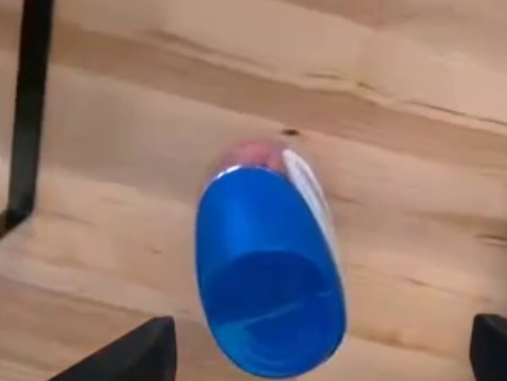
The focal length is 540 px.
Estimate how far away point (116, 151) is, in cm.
23.7
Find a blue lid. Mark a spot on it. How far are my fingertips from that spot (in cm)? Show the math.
Where the fingertips would meet: at (332, 337), depth: about 10.9 cm
Blue lid: at (272, 294), depth: about 15.2 cm
Forward = object depth - fingertip depth = 15.2 - 10.9 = 4.3 cm
Right of the fingertips: about -1.3 cm
Down from the fingertips: about -0.5 cm
Distance = sqrt(forward^2 + right^2 + down^2) = sqrt(4.3^2 + (-1.3)^2 + (-0.5)^2) = 4.5 cm
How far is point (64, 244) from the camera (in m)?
0.253
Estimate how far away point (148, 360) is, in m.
0.086
